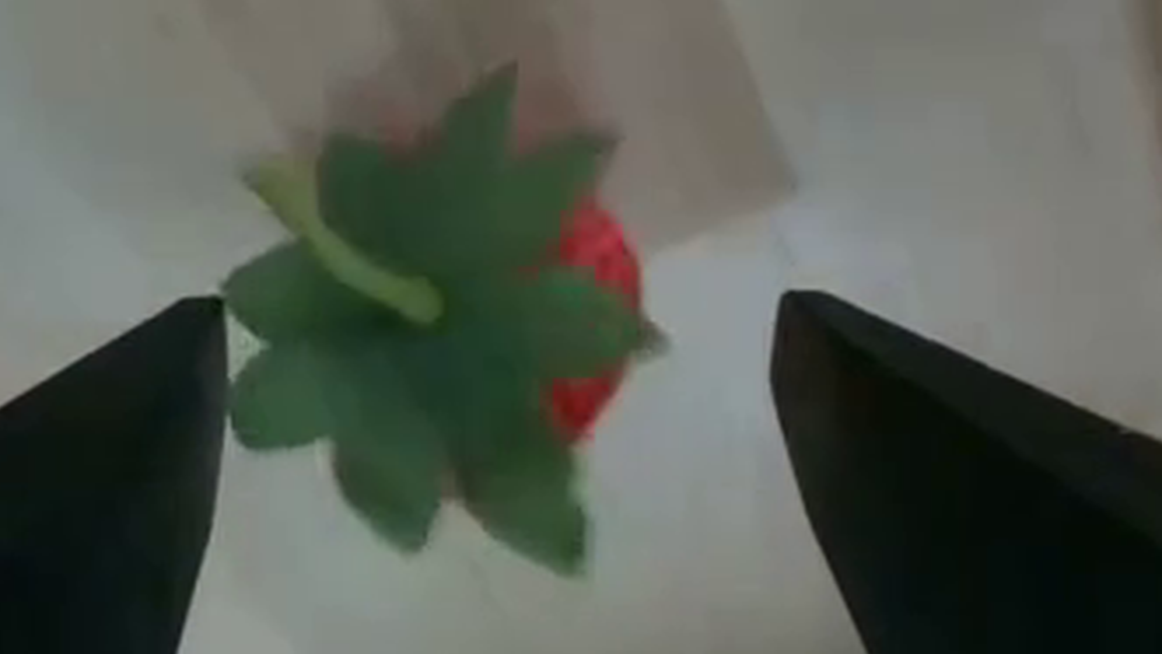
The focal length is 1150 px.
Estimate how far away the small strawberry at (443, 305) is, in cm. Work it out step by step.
Physical span ≈ 4.3 cm
Opposite edges: (252, 262), (641, 350)
Apparent span = √((641 − 252)² + (350 − 262)²) = 399 px
Depth = focal length × physical span / apparent span = 1150 × 4.3 / 399 = 12.4 cm
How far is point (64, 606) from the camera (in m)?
0.068
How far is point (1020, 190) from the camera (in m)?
0.117
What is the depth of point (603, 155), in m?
0.116
